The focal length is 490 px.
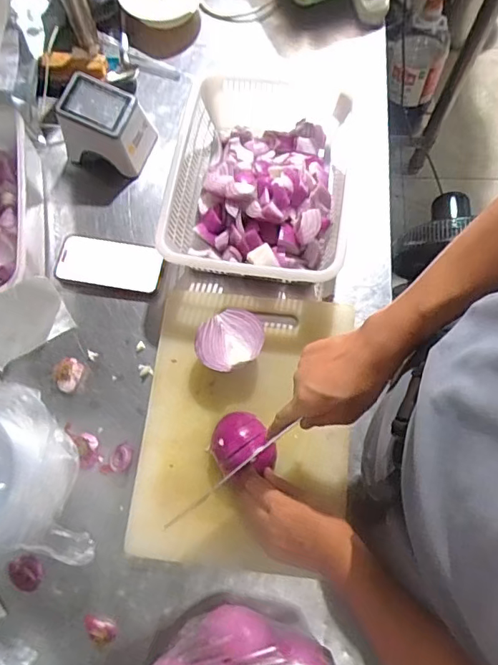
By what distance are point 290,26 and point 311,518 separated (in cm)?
81.5

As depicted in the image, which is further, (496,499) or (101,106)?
(101,106)

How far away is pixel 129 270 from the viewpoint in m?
0.72

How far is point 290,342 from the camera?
687mm

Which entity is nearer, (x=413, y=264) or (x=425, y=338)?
(x=425, y=338)

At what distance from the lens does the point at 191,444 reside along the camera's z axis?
0.65 m

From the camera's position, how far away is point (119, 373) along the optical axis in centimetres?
69.2

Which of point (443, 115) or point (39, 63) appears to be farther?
point (443, 115)

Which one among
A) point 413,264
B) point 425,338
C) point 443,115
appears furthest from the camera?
point 443,115

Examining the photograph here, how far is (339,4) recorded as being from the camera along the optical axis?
0.84 meters

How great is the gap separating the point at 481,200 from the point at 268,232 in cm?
119.0

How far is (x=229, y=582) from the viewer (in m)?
0.61

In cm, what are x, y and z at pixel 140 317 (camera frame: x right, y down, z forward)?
(-15.9, -2.2, 71.3)

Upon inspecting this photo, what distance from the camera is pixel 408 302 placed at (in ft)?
1.52

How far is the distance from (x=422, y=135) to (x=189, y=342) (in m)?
1.22

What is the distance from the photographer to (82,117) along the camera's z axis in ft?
2.25

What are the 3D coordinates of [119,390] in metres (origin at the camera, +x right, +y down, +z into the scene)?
(-0.183, 0.081, 0.687)

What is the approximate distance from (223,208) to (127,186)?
0.533 feet

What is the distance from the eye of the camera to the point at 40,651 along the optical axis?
60.2cm

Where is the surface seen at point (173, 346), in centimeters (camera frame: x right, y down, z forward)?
(-10.7, 2.0, 68.8)

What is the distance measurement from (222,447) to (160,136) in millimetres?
514

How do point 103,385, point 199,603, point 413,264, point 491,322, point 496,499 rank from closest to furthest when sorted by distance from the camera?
point 496,499, point 491,322, point 199,603, point 103,385, point 413,264

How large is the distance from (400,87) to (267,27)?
650 mm
